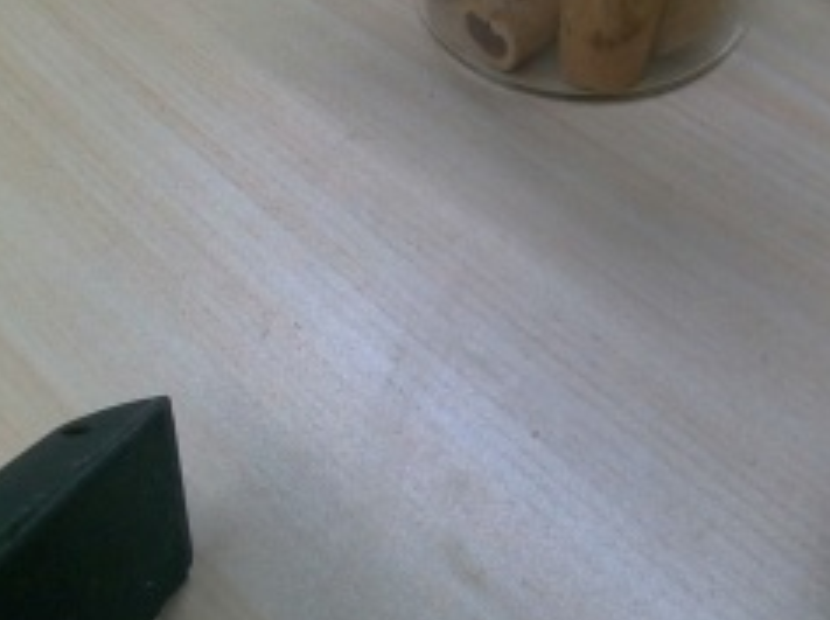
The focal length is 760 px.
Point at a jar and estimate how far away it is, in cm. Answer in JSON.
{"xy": [572, 26], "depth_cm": 12.1}
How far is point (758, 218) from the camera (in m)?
0.12
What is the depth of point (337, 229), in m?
0.12
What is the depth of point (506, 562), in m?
0.10
